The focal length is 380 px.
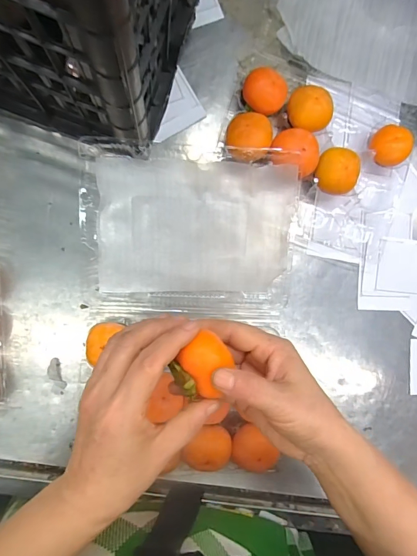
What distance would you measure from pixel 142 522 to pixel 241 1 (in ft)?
1.829

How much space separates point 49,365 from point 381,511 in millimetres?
342

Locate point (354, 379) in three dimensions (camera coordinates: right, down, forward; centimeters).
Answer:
(18.1, 12.5, 47.2)

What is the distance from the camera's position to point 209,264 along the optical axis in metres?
0.426

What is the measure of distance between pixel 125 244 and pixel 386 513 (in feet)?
1.076

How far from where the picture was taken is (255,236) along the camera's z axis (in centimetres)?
41.3

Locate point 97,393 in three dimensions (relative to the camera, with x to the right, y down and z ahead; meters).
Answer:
(-0.073, 0.076, 0.250)

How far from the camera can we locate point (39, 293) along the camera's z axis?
428 mm

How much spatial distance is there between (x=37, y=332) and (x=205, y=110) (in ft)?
1.041

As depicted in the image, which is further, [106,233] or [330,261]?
[330,261]

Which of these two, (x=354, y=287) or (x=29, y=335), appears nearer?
(x=29, y=335)

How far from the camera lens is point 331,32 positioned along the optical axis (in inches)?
17.63

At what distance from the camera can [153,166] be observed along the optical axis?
396 mm

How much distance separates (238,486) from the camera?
0.455 metres

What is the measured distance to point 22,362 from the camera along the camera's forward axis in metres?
0.424

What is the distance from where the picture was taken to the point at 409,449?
1.565 ft

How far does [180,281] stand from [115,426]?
0.700 ft

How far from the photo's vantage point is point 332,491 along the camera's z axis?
0.288m

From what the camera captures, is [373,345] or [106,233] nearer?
[106,233]

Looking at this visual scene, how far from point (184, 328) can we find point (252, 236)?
17.9cm

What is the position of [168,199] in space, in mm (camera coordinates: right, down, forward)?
(-43, -83, 406)
